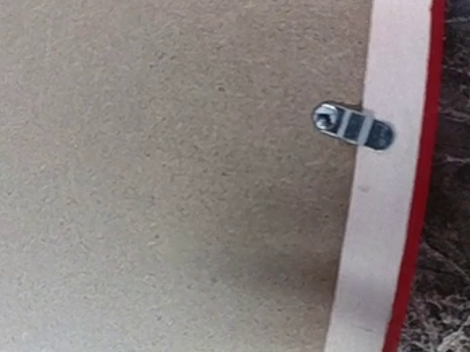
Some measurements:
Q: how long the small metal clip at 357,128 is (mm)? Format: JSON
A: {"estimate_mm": 21}
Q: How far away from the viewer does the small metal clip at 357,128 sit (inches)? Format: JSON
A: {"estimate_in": 4.3}
